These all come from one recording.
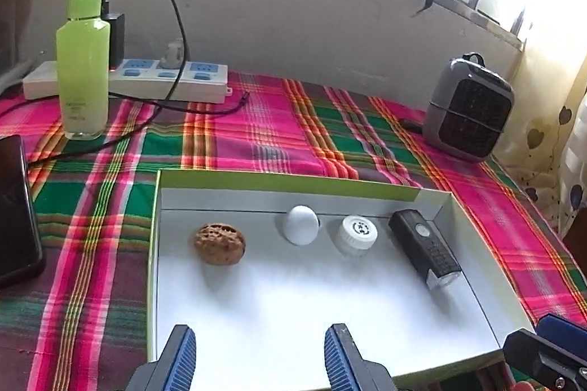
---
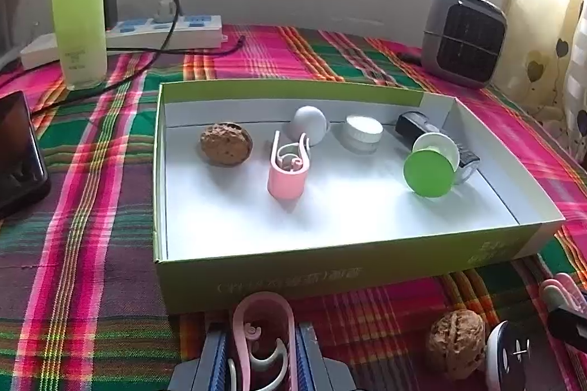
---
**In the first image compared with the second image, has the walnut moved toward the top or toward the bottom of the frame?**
toward the bottom

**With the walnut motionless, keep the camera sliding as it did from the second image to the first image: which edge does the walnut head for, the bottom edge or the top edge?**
the bottom edge

